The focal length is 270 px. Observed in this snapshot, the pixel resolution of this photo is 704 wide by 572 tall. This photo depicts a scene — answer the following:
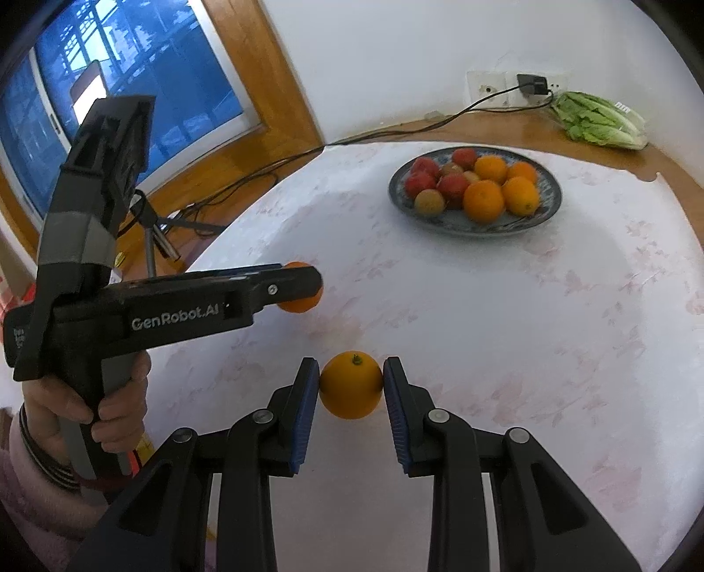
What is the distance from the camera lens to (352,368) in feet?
0.372

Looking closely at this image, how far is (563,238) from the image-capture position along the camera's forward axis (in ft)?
0.569

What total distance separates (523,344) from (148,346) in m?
0.186

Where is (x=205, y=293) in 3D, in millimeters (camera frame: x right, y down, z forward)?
(-52, -1, 86)

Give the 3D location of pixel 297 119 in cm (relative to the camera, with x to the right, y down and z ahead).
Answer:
(-11.0, -35.3, 45.1)

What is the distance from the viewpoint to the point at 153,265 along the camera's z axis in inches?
12.06

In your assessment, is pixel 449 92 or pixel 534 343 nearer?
pixel 534 343

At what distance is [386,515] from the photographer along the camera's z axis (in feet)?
0.347

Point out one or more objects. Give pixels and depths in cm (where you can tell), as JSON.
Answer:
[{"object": "blue patterned plate", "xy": [457, 224]}, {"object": "yellow-orange orange", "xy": [351, 385], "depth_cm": 11.1}]

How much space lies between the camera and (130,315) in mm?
65

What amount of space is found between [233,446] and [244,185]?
0.549m

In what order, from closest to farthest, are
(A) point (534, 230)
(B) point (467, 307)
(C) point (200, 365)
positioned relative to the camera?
(B) point (467, 307) → (A) point (534, 230) → (C) point (200, 365)

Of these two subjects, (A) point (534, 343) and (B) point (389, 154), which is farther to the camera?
(B) point (389, 154)

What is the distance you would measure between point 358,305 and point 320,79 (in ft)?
1.559

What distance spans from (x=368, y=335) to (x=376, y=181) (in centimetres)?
21.6

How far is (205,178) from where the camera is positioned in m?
0.531

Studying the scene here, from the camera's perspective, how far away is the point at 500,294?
0.167 metres

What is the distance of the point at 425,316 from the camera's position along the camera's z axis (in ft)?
0.580
